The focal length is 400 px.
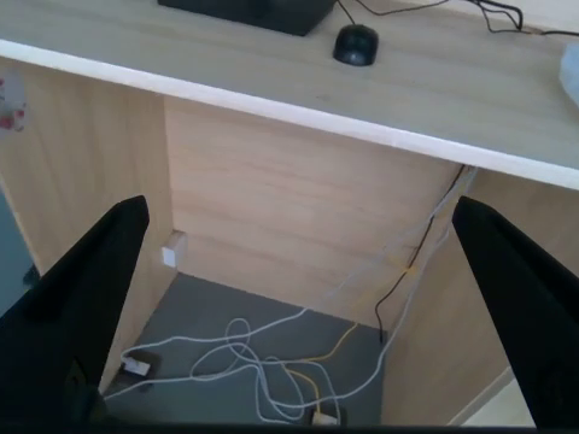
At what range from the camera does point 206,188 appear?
1.144m

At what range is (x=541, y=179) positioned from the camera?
394 mm

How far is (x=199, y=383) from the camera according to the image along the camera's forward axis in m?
1.191

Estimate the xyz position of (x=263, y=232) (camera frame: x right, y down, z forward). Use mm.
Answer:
(-75, 49, 1222)

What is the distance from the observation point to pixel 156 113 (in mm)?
956

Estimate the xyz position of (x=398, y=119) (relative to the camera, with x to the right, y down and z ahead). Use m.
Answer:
(0.116, -0.101, 0.416)

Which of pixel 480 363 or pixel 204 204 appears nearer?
pixel 480 363

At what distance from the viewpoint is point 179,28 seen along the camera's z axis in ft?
1.735

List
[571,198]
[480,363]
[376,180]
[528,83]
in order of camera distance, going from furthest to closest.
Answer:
[376,180] > [480,363] > [571,198] > [528,83]

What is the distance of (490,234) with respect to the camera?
0.110 metres

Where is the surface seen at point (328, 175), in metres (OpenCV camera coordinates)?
(0.109, -0.109, 1.057)

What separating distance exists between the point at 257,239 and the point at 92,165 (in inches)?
24.15

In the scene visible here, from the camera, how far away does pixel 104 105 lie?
28.01 inches

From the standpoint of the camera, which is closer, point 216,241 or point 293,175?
point 293,175

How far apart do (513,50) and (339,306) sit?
0.971m

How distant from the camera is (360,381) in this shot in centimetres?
124.5

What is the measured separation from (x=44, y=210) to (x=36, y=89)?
191 millimetres

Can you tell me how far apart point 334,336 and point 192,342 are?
1.564 feet

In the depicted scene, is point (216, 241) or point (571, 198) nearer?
point (571, 198)

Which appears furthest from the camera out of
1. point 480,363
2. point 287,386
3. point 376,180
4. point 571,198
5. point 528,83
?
point 287,386

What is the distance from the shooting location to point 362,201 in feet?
3.581

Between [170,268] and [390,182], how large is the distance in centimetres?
78.9

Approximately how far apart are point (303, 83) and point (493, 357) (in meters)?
0.578
